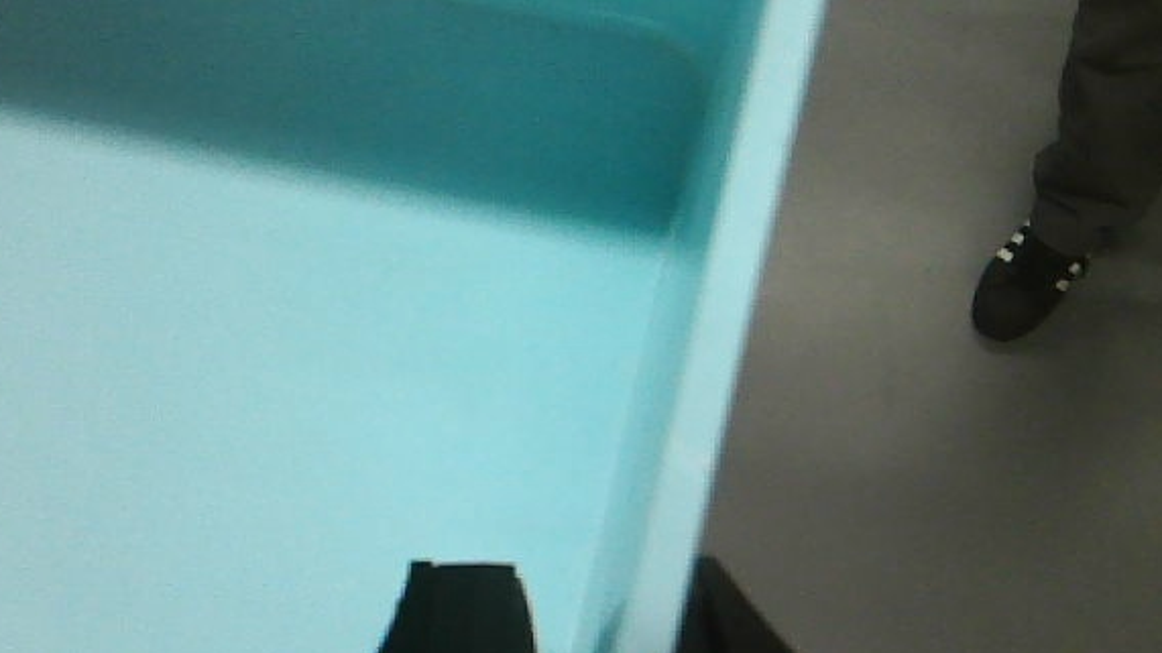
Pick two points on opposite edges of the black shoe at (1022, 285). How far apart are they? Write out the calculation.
Actual size ~ 9.0 cm
Edge pixels: (994, 260), (1050, 310)
Apparent size = sqrt((1050 - 994)**2 + (310 - 260)**2) = 75 px
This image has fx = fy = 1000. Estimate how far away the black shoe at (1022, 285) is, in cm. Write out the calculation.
Distance from the camera = focal length * actual size / apparent size = 1000 * 9.0 / 75 = 120.0 cm
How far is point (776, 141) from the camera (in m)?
0.115
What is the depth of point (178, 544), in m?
0.210
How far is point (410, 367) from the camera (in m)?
0.208
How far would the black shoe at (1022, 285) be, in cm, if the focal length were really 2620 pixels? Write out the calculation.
Distance from the camera = focal length * actual size / apparent size = 2620 * 9.0 / 75 = 314.4 cm
